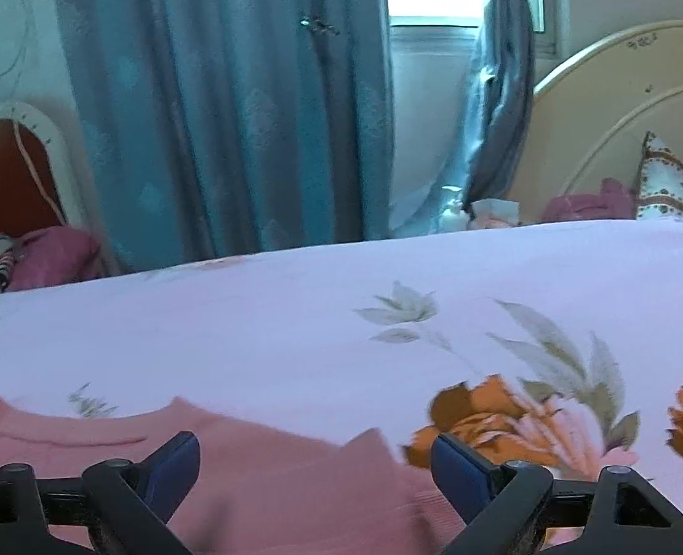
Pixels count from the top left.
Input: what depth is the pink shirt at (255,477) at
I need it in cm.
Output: It's roughly 21 cm from the lens.
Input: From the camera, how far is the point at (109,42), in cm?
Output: Around 96 cm.
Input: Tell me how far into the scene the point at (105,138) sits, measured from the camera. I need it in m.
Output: Roughly 1.09 m.
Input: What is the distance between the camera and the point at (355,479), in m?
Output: Looks like 0.21 m.
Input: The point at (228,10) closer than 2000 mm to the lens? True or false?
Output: True.
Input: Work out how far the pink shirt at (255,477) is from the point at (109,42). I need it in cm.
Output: Around 118 cm, point to point.
